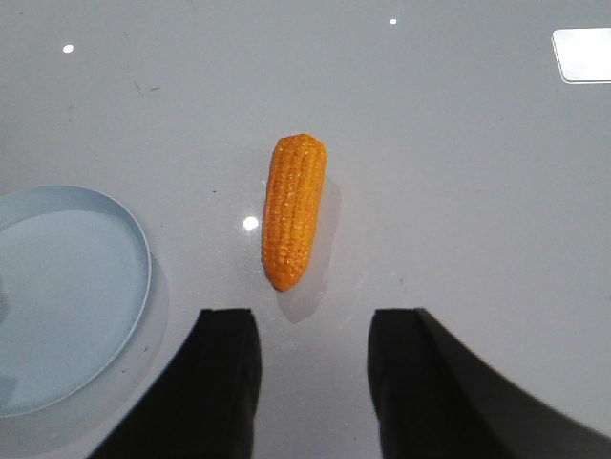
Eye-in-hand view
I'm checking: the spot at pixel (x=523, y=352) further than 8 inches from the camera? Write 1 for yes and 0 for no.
1
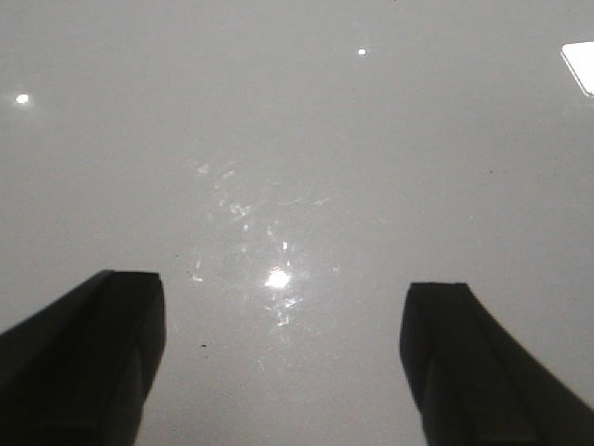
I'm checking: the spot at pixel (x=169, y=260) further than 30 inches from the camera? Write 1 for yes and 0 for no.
0
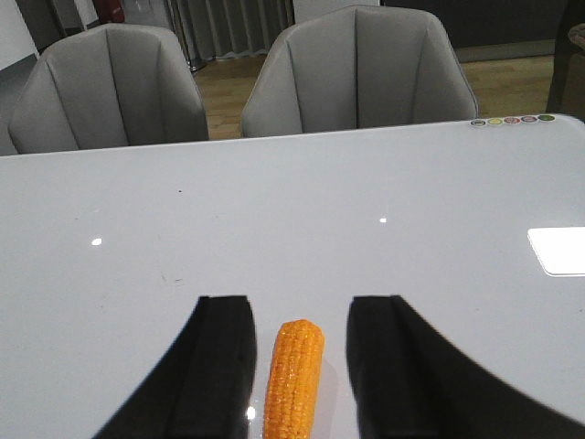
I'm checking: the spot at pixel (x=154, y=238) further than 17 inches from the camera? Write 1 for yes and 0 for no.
1
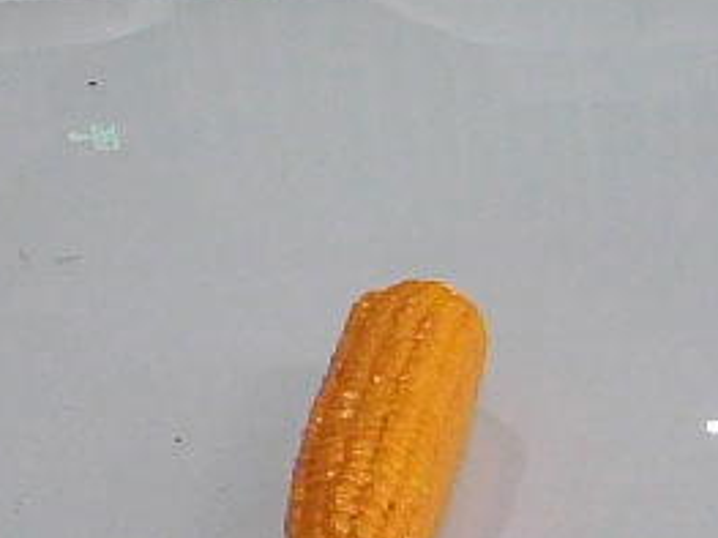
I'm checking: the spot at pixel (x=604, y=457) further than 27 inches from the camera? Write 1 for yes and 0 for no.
0
